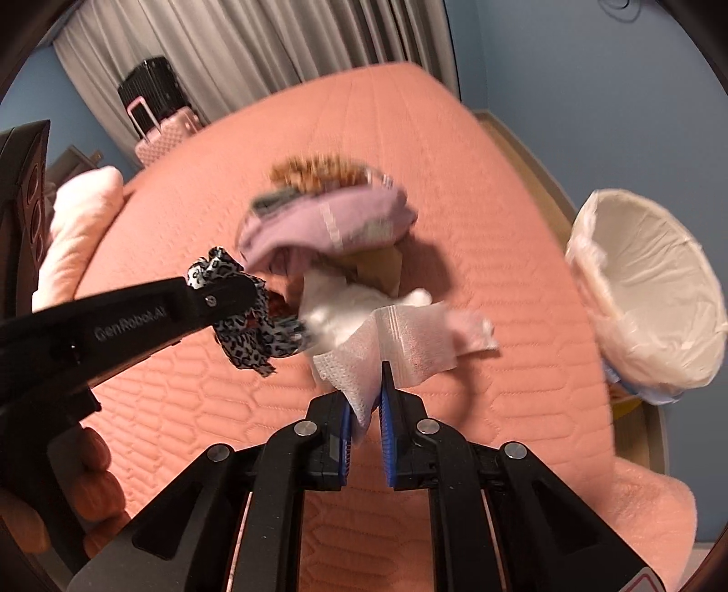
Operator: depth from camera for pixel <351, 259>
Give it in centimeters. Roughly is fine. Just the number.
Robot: 19
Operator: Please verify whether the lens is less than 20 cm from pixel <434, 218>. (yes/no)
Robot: no
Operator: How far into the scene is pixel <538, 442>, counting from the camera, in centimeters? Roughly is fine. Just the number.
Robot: 15
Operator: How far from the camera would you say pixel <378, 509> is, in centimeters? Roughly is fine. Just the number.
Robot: 15
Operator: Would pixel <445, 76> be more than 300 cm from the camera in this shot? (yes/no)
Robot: no
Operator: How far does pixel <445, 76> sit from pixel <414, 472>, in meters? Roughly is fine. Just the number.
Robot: 1.84
